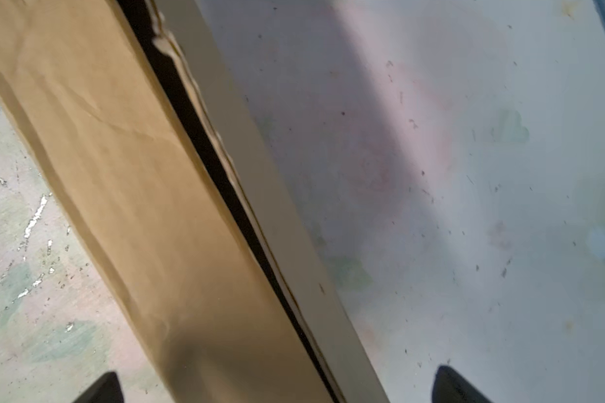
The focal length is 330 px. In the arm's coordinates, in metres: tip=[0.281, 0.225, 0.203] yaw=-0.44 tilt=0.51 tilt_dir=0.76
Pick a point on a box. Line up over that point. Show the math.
Box: pixel (108, 145)
Spot straight below the gripper: (258, 360)
Error right in the image ≈ -0.048 m
Error up in the image ≈ 0.066 m
Image right, in the arm's axes = (cos(yaw), sin(yaw)) = (cos(-0.44), sin(-0.44)) = (0.905, -0.426)
Image up, in the arm's axes = (-sin(yaw), cos(yaw)) = (0.426, 0.905)
Move = error right · image right + error up · image up = -0.048 · (0.905, -0.426) + 0.066 · (0.426, 0.905) = (-0.015, 0.080) m
Goal = tip + move = (0.281, 0.225) + (-0.015, 0.080) = (0.266, 0.305) m
Length of the move = √((-0.015)² + 0.080²) = 0.081 m
Lined up before moving (within 0.02 m)? 0.081 ≥ 0.02, so no
